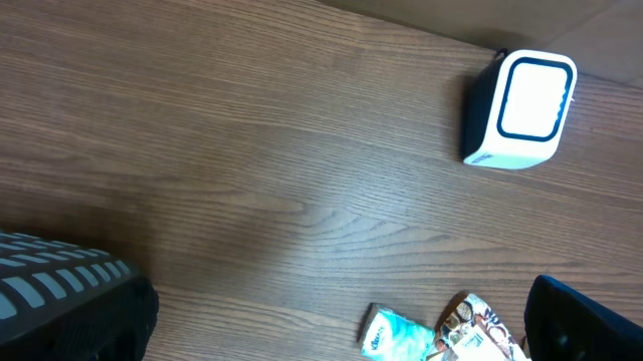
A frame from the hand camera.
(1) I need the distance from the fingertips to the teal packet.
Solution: 0.313 m.
